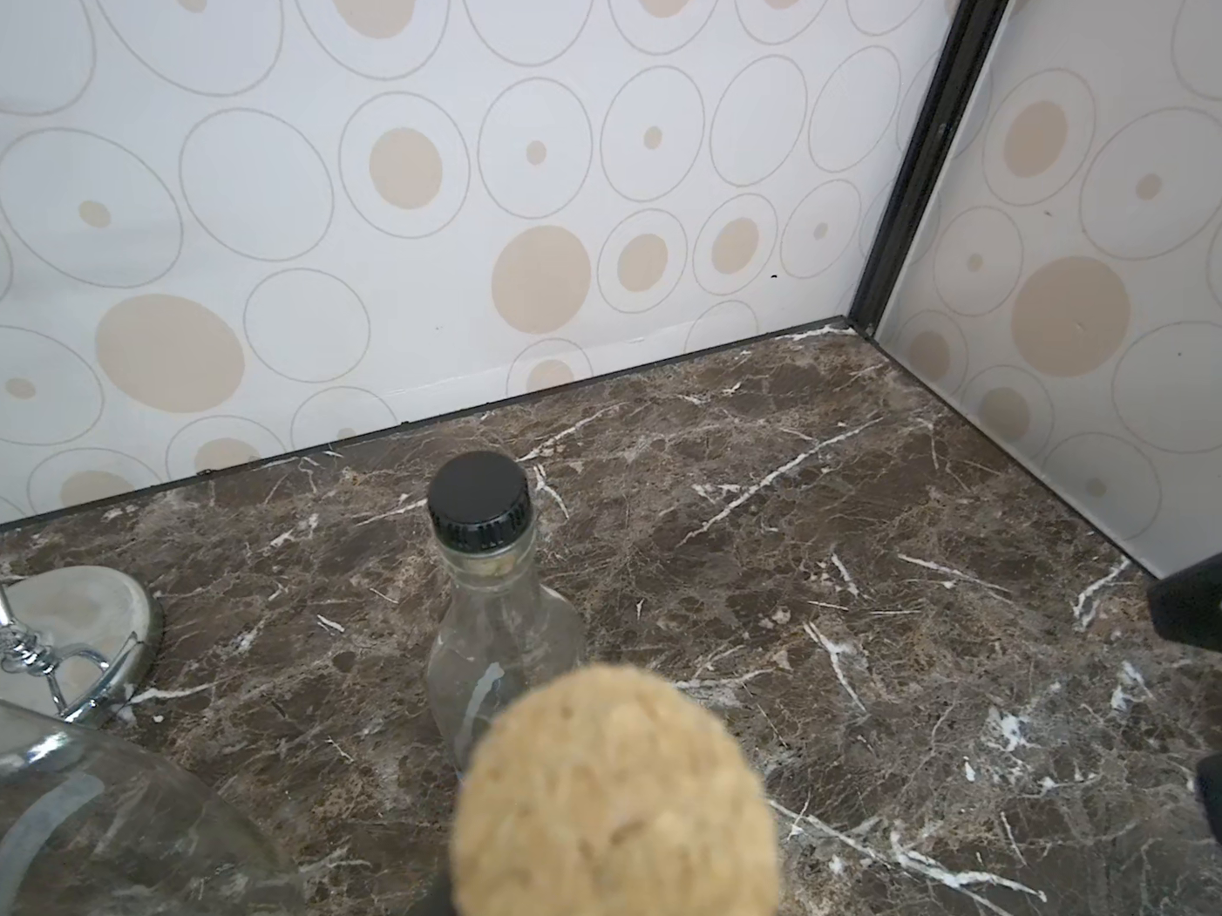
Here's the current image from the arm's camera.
Looking at the black cap at (478, 490), how wide is it? Answer in a sentence. That'd be about 28 mm.
